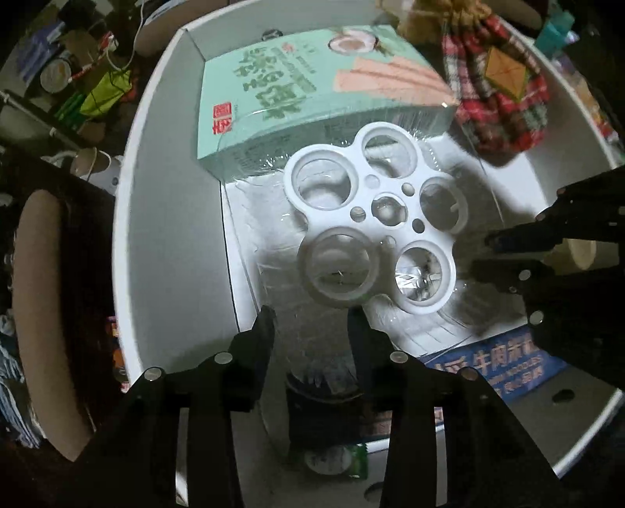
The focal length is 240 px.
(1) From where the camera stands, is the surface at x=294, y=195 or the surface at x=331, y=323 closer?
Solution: The surface at x=294, y=195
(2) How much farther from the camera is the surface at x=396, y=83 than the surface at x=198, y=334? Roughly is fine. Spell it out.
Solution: Three centimetres
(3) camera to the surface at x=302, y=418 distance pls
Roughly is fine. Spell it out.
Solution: Fourteen centimetres
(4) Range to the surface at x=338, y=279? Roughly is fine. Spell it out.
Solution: Fifteen centimetres
